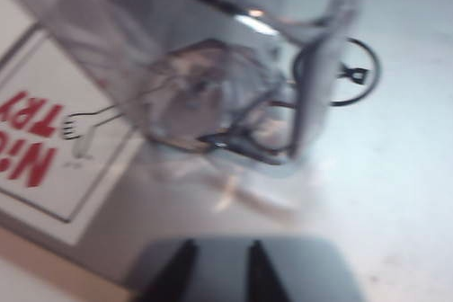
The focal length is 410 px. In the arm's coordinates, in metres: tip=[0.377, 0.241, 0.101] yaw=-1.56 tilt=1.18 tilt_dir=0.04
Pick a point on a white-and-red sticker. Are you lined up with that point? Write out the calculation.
White-and-red sticker: pixel (32, 142)
Going straight down, the gripper lands at: (248, 300)
Error right in the image ≈ -0.097 m
Error up in the image ≈ 0.061 m
Image right, in the arm's axes = (cos(yaw), sin(yaw)) = (cos(-1.56), sin(-1.56)) = (0.011, -1.000)
Image up, in the arm's axes = (-sin(yaw), cos(yaw)) = (1.000, 0.011)
Move = error right × image right + error up × image up = -0.097 × (0.011, -1.000) + 0.061 × (1.000, 0.011) = (0.060, 0.098) m
New position = tip + move = (0.377, 0.241) + (0.060, 0.098) = (0.437, 0.339) m
Length of the move = √(0.060² + 0.098²) = 0.115 m
Lined up (within 0.02 m)? 0.115 ≥ 0.02, so no
